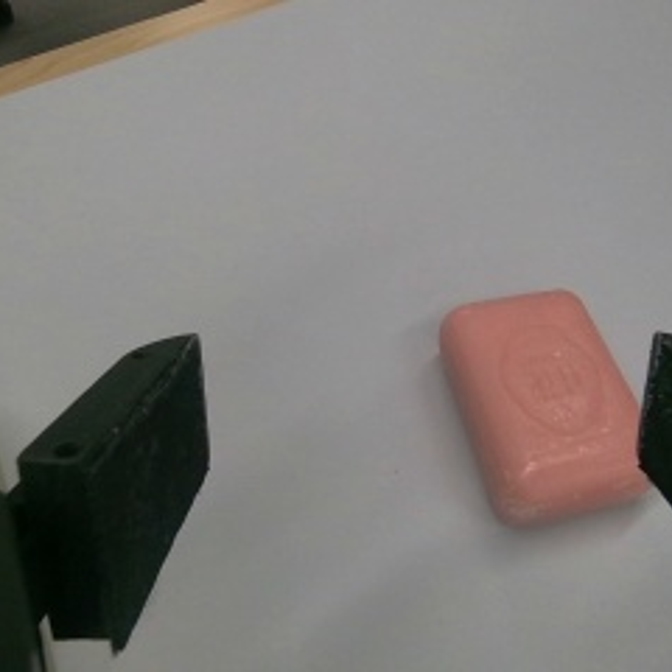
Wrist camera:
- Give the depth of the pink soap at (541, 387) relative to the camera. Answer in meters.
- About 0.196 m.
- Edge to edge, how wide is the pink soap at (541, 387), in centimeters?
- About 5.3 cm.
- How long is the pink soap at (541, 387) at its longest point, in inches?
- About 2.9 in.
